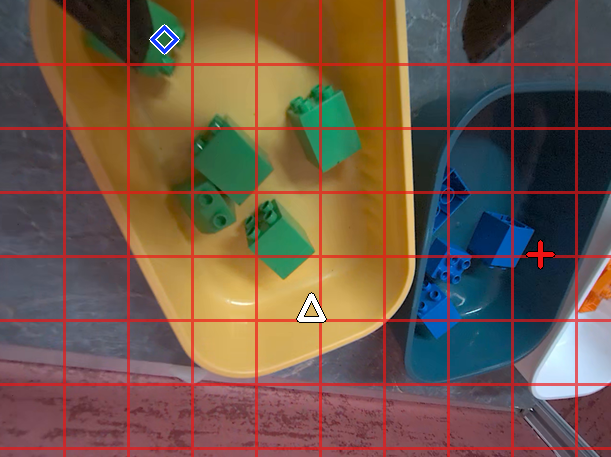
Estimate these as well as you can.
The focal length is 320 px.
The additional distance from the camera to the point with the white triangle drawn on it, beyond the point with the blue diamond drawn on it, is 10 cm.
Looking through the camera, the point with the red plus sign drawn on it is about 30 cm away.
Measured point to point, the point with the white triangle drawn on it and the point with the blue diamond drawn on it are 20 cm apart.
